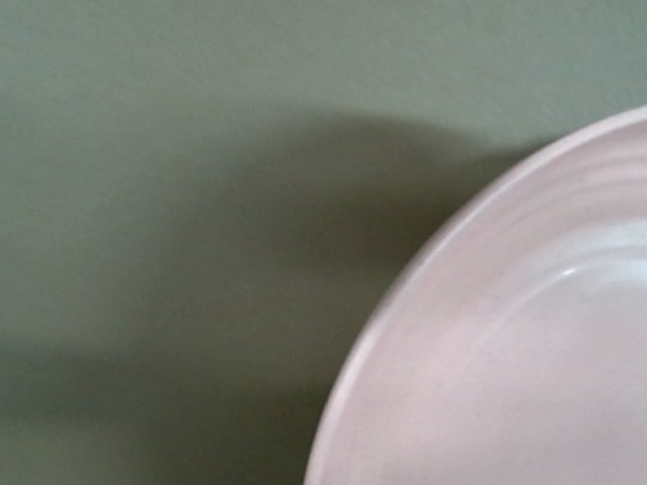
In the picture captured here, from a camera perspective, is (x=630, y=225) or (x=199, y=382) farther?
(x=199, y=382)

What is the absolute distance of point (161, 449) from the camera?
26.3 centimetres

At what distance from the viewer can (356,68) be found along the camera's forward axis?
249mm

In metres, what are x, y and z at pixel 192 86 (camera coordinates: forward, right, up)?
(0.243, -0.045, 0.054)

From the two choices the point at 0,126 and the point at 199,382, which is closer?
the point at 0,126

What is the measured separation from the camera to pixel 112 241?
24.8cm

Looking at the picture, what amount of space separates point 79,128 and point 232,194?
0.057m

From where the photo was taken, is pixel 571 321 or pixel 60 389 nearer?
pixel 571 321

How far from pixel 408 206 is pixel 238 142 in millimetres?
68

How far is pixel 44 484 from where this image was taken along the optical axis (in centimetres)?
25.9

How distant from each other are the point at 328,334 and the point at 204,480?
7.8 centimetres

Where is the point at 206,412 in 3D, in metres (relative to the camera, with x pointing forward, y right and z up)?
(0.263, -0.046, -0.067)

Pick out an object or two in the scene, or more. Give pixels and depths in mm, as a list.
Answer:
- pink plate (623, 423): 189 mm

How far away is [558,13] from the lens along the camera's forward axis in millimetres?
255

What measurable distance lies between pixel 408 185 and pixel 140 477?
156 mm

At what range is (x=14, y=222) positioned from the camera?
0.242 m

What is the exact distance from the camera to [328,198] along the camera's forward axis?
0.255m

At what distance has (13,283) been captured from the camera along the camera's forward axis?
246mm
